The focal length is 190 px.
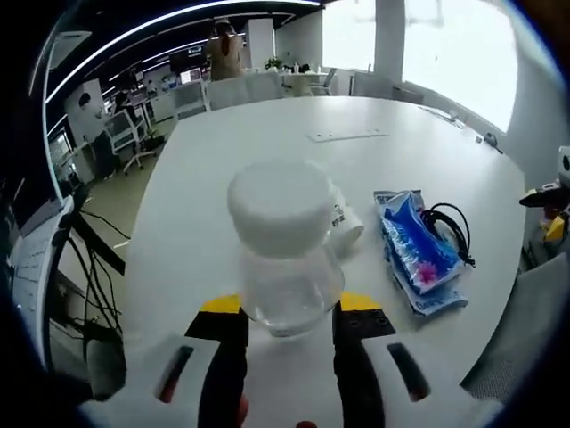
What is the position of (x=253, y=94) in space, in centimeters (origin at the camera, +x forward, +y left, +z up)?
(94.9, 22.3, 70.9)

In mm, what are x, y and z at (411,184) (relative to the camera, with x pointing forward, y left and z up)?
(344, -263, 62)

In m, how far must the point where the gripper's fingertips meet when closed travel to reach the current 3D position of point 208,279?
0.139

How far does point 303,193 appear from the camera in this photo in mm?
50

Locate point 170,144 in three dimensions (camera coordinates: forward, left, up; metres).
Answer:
(0.539, 0.427, 0.241)

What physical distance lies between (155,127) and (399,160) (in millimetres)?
5315

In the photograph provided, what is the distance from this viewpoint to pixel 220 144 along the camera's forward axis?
485 millimetres

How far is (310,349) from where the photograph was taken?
6.09 inches

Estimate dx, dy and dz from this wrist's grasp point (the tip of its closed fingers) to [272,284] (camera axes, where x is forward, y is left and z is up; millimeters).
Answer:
(-56, 4, 23)

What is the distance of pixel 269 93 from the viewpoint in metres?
0.984

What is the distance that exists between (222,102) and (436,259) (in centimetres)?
115.4

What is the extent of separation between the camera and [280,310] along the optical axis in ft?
0.239

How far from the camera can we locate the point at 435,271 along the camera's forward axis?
0.562 feet

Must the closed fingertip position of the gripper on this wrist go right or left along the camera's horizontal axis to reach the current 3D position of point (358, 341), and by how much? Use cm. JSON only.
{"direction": "right", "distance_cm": 2.8}

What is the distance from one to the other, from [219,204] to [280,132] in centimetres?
32.7

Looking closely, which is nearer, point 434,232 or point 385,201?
point 434,232

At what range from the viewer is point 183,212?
29.8 centimetres

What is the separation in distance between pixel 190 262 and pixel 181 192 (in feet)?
0.589

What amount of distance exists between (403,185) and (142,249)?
1.669 feet

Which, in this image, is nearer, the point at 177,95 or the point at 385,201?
the point at 385,201

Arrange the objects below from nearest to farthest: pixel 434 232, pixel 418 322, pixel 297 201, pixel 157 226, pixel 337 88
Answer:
pixel 297 201
pixel 418 322
pixel 434 232
pixel 157 226
pixel 337 88

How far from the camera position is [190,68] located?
2108 mm

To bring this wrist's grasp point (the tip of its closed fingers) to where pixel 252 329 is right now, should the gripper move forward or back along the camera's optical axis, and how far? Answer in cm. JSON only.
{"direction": "forward", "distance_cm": 4.7}

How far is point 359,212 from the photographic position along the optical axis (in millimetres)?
289

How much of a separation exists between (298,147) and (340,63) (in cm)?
422.5

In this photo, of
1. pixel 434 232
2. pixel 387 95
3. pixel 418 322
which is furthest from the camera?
pixel 387 95

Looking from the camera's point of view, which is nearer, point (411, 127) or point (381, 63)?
point (411, 127)
